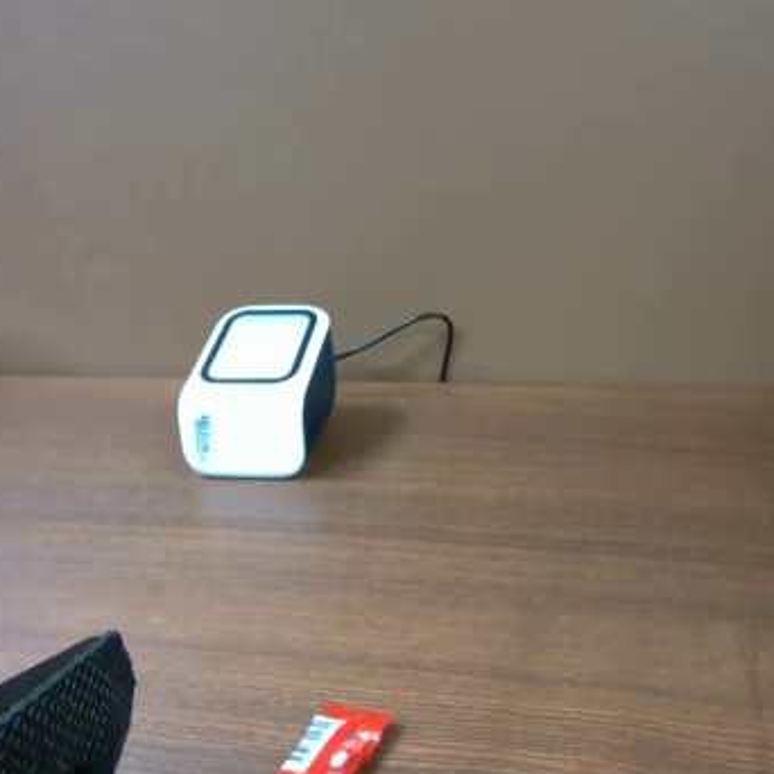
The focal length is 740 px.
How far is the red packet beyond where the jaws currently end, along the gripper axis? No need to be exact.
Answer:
about 14 centimeters
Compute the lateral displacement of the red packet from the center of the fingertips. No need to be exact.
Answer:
left by 6 centimeters
